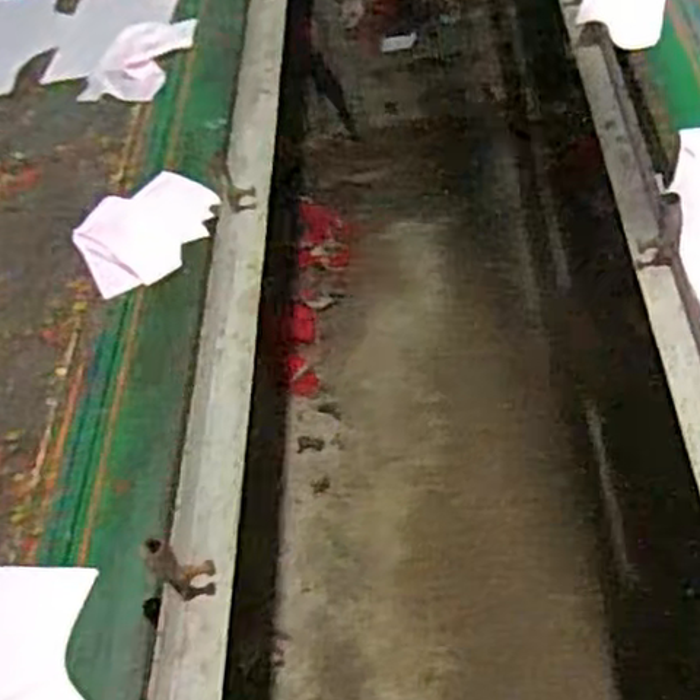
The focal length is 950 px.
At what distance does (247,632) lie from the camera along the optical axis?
174.6 centimetres

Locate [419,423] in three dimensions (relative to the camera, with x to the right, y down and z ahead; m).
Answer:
(0.154, 0.163, 2.081)

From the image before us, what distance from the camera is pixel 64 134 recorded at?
1.355 m

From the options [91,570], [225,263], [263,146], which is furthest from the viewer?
[263,146]

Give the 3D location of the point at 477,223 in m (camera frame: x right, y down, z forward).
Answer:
(0.340, -0.330, 2.511)

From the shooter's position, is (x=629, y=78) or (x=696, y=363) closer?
(x=696, y=363)

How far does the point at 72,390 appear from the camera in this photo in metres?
0.956

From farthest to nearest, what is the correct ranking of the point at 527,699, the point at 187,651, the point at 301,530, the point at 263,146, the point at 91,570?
the point at 301,530, the point at 527,699, the point at 263,146, the point at 91,570, the point at 187,651

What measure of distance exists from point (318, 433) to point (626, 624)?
0.808 metres

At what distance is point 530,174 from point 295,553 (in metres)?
1.286

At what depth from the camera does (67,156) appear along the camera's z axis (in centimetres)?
130.5

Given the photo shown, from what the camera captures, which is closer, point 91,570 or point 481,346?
point 91,570

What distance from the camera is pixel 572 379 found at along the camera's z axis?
2055mm

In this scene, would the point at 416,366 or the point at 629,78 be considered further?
the point at 416,366

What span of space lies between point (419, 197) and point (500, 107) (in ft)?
1.413

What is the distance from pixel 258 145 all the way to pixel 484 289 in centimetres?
121.6

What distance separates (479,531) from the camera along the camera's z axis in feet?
5.941

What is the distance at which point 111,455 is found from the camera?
0.871m

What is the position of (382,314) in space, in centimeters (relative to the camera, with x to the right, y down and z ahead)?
(8.4, -8.5, 234.0)

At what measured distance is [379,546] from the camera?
1.827 meters

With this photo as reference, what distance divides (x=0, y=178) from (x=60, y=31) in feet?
1.273

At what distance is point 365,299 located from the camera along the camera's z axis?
2390 mm

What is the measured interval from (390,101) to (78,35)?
1429 millimetres
